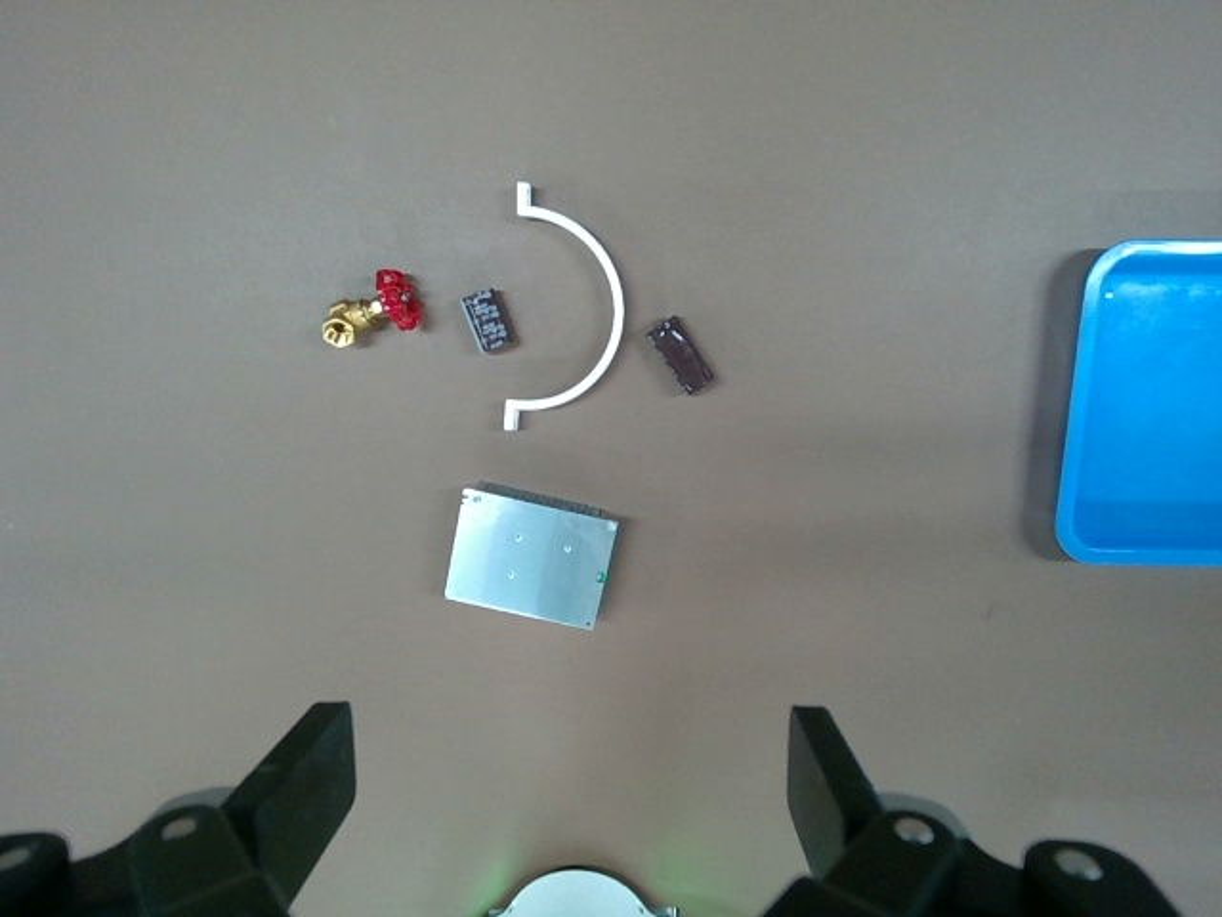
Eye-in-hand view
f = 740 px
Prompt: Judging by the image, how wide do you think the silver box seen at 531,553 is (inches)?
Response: 5.1 inches.

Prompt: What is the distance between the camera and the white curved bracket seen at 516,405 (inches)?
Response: 24.0 inches.

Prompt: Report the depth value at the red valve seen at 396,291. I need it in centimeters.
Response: 57.9 centimeters.

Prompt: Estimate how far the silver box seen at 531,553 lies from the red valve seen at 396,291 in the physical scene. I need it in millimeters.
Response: 236 millimeters.

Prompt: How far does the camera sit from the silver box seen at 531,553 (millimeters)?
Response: 619 millimeters.

